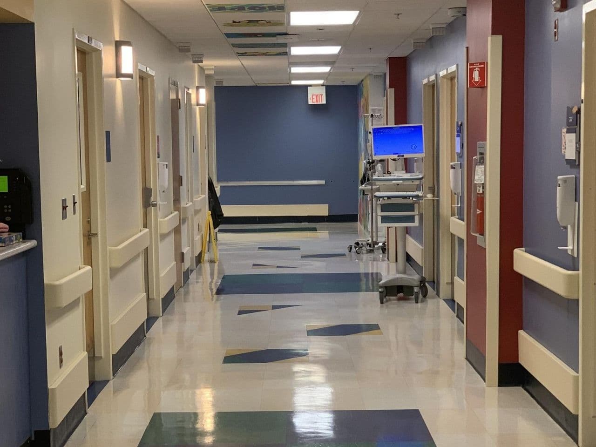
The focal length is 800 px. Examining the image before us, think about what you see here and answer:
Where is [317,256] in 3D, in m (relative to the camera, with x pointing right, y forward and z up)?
(0.30, 12.00, -0.50)

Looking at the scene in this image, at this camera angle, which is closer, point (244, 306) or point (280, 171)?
point (244, 306)

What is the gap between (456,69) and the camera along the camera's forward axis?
7750 mm

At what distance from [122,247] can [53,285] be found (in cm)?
173

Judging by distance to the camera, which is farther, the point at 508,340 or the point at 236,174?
the point at 236,174

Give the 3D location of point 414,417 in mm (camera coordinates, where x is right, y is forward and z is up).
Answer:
(678, 4688, -1132)

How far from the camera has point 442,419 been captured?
4645 millimetres

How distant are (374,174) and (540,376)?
4.78 meters

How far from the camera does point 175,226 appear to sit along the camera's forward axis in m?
8.83

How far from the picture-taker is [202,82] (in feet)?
39.4

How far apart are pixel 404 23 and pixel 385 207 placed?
1889 millimetres

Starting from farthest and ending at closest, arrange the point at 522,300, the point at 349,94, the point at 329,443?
the point at 349,94
the point at 522,300
the point at 329,443

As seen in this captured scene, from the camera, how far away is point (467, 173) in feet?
19.5

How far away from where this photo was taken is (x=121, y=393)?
17.3ft

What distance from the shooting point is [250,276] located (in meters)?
10.2

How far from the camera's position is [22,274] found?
3.96 metres

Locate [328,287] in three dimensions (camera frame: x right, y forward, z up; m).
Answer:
(0.35, 9.34, -0.74)

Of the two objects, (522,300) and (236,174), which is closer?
(522,300)

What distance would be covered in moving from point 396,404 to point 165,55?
5093mm

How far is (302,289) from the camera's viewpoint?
9234mm

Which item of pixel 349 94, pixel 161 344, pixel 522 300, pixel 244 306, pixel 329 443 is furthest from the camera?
pixel 349 94

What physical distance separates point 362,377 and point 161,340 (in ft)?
6.66

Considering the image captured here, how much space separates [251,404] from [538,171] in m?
2.25
